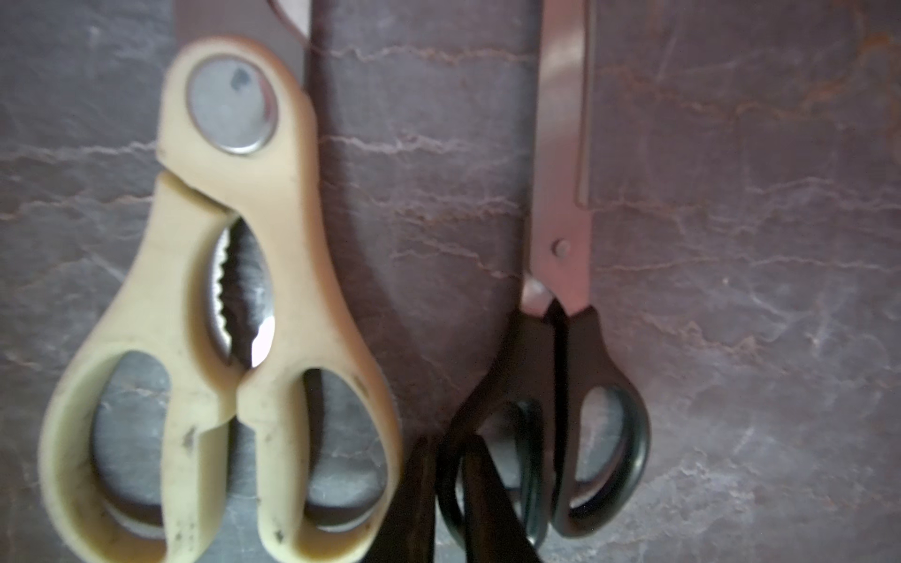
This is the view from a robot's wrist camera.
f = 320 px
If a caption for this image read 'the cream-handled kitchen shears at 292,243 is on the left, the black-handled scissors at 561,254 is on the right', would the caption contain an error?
no
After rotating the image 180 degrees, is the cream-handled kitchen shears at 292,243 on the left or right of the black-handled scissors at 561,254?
right
